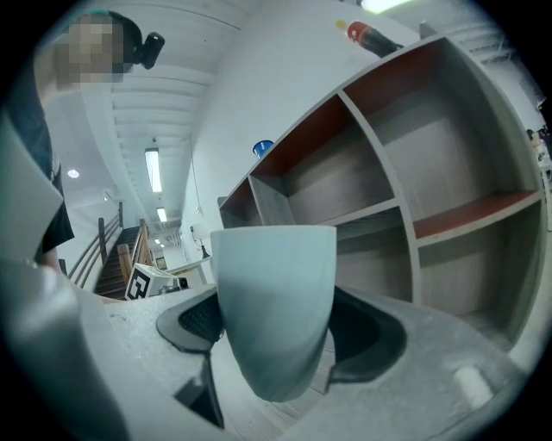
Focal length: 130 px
The distance from the camera to the cup seen at <274, 294> is 0.066 m.
With the surface at <350, 127> set to zero depth, the surface at <320, 155> sits at 0.079 m.
The distance separating the surface at <320, 155> and the surface at <315, 152> is roughly 0.019 m.
The scene depth at the surface at <345, 163> is 0.297 m.
